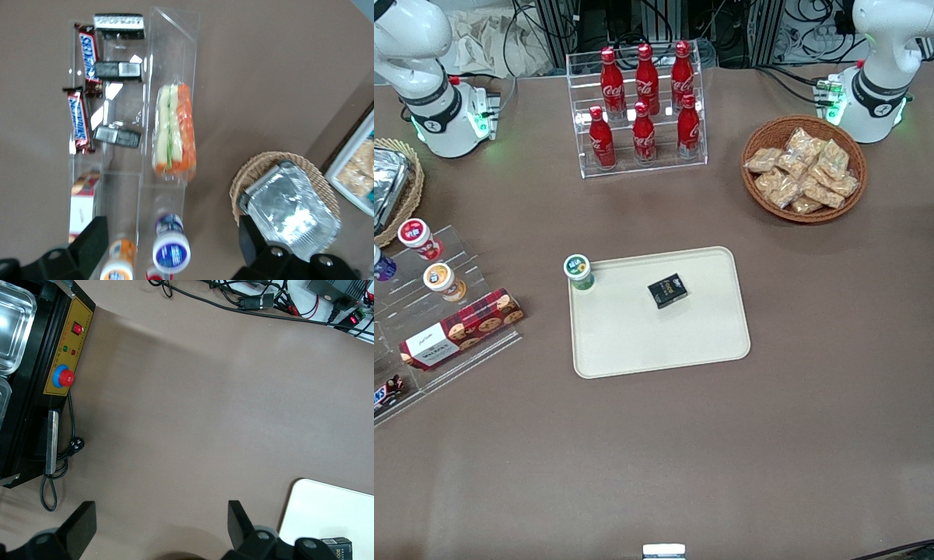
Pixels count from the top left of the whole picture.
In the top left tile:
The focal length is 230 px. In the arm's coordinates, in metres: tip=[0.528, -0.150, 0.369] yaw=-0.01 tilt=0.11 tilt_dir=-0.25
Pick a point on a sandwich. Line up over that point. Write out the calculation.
Sandwich: at (173, 132)
Going straight down, the gripper lands at: (171, 168)
Gap right in the image ~ 0.006 m
Gap up in the image ~ 0.042 m
Image right, in the arm's axes = (cos(yaw), sin(yaw)) = (cos(-0.01), sin(-0.01)) = (1.000, -0.010)
Image up, in the arm's axes = (-sin(yaw), cos(yaw)) = (0.010, 1.000)
Move = gap right * image right + gap up * image up = 0.006 * (1.000, -0.010) + 0.042 * (0.010, 1.000) = (0.006, 0.042) m
New position = tip + move = (0.528, -0.150) + (0.006, 0.042) = (0.534, -0.108) m
Distance to move = sqrt(0.006**2 + 0.042**2) = 0.042 m
Lined up already (within 0.02 m)? 0.042 >= 0.02, so no
